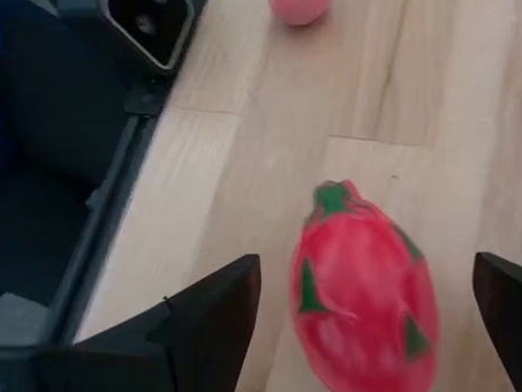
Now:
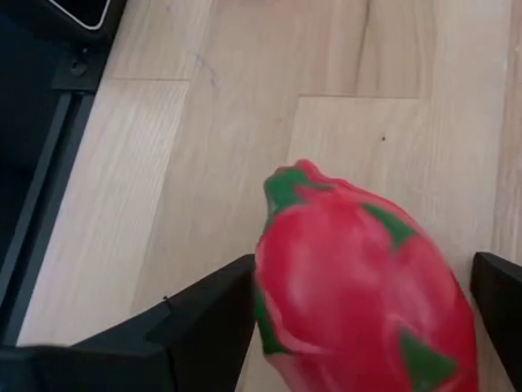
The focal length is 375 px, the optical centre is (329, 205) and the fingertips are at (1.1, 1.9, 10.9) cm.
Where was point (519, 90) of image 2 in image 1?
[503, 148]
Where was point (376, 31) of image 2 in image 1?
[394, 91]
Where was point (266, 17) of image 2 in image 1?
[307, 70]
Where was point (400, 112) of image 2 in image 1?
[410, 157]
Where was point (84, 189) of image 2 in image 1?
[146, 201]
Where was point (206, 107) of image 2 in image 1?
[254, 139]
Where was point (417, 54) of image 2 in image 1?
[426, 112]
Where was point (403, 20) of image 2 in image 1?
[417, 83]
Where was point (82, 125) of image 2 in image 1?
[146, 144]
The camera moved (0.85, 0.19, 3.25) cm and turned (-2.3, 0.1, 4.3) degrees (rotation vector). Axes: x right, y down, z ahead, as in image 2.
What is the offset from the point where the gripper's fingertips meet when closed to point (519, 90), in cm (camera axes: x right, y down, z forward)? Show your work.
Same point in image 1: (503, 148)
Lens distortion: small
With the camera's turn undone = (503, 148) rotated by (2.3, -0.1, -4.3) degrees = (498, 120)
Parallax in y = 120 - 90 = 30 px
Pixels from centre = 120 - 205 = -85 px
Depth = (focal length * move down - pixels from centre * move ahead) / parallax = (375 * 0.19 - (-85) * 3.25) / 30 = (71.25 - (-276.25)) / 30 = 347.5 / 30 = 11.6 cm
Right of the camera = (x - centre x) * depth / focal length = (519 - 329) * 11.6 / 375 = 5.9 cm
Down from the camera = (y - centre y) * depth / focal length = (90 - 205) * 11.6 / 375 = -3.6 cm
Offset = (right, down, depth) - fingertips = (5.9, -3.6, 11.6) - (1.1, 1.9, 10.9) = (4.8, -5.5, 0.7) cm
If I closed now, would that point be between the fingertips? no
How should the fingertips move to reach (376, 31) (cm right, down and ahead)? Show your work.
Same point in image 1: (394, 91)
Lens distortion: small
With the camera's turn undone = (394, 91) rotated by (2.3, -0.1, -4.3) degrees = (385, 70)
Parallax in y = 70 - 31 = 39 px
Pixels from centre = 70 - 205 = -135 px
Depth = (focal length * move down - pixels from centre * move ahead) / parallax = (375 * 0.19 - (-135) * 3.25) / 39 = (71.25 - (-438.75)) / 39 = 510 / 39 = 13.1 cm
Right of the camera = (x - centre x) * depth / focal length = (376 - 329) * 13.1 / 375 = 1.6 cm
Down from the camera = (y - centre y) * depth / focal length = (31 - 205) * 13.1 / 375 = -6.1 cm
Offset = (right, down, depth) - fingertips = (1.6, -6.1, 13.1) - (1.1, 1.9, 10.9) = (0.5, -8.0, 2.2) cm
If I closed now, would that point be between the fingertips? no
